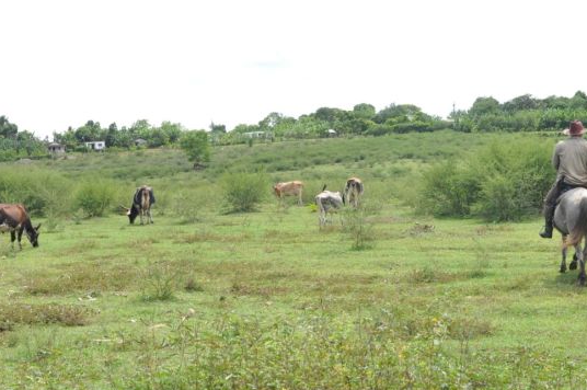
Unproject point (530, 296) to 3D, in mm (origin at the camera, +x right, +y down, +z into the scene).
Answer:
(3316, 1418, 10326)

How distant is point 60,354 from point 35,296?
552 centimetres

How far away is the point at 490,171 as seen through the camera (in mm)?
22847

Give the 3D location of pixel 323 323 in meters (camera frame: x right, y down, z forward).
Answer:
(0.23, 0.97, 5.68)

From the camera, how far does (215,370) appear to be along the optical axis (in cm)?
557

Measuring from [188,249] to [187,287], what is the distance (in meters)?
5.62

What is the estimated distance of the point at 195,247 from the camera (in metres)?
18.1

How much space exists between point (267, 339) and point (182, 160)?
181 ft

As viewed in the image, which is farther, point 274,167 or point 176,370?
point 274,167

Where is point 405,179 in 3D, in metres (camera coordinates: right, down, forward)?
(5.42, -0.77, 36.09)

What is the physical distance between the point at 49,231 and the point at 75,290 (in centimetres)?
1212

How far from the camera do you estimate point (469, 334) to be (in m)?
8.13

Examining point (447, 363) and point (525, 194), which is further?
point (525, 194)

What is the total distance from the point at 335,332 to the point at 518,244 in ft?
34.5

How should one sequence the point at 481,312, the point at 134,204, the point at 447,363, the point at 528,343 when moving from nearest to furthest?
the point at 447,363
the point at 528,343
the point at 481,312
the point at 134,204

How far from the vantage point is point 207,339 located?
605cm

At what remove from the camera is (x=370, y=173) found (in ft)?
144

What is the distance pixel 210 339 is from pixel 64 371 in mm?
1452

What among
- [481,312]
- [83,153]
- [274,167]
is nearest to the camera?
[481,312]

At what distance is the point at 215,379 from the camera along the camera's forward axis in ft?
17.8

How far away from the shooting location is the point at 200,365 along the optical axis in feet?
18.5

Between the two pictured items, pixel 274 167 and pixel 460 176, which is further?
pixel 274 167

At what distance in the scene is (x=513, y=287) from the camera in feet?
36.0
